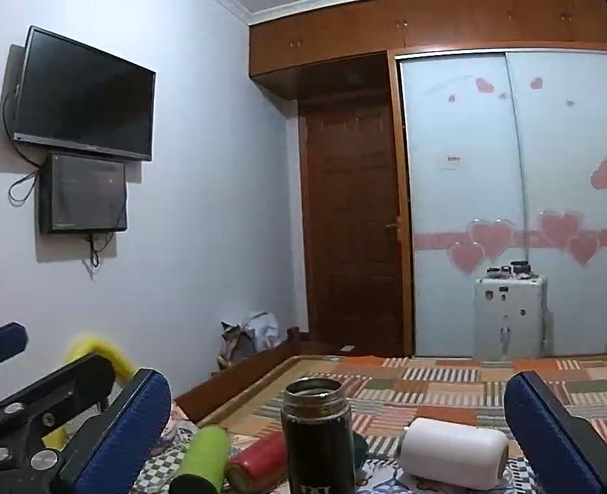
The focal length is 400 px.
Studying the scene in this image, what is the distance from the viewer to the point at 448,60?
2212mm

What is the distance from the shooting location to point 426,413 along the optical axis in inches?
41.65

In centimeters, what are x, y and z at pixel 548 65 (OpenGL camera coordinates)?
(147.0, 113.9, -194.1)

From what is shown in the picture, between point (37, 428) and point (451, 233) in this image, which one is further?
point (451, 233)

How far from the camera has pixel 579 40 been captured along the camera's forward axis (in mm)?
1824

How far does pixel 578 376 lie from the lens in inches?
43.81

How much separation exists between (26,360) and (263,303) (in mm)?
1850

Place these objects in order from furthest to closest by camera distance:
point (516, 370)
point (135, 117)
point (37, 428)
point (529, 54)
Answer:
point (529, 54) > point (135, 117) > point (516, 370) > point (37, 428)

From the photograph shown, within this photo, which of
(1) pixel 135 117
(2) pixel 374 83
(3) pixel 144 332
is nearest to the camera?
(1) pixel 135 117

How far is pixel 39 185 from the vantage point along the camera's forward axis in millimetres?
1229

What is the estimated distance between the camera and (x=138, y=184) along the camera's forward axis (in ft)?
5.677

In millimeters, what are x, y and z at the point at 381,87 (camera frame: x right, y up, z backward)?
(598, 1265, -2947)

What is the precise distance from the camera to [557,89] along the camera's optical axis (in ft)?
6.343

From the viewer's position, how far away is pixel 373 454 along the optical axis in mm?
560

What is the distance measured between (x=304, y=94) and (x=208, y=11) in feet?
3.819

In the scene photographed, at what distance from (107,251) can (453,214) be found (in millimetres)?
1866

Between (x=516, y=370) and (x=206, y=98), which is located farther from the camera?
(x=206, y=98)

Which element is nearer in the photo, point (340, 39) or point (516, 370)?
point (516, 370)

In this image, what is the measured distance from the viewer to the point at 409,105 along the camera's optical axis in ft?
7.667

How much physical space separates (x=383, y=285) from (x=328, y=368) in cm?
157.4

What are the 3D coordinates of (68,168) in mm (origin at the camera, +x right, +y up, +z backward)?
(-870, 294, -1282)

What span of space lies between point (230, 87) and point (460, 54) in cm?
149.6

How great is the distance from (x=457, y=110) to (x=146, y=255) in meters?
1.920
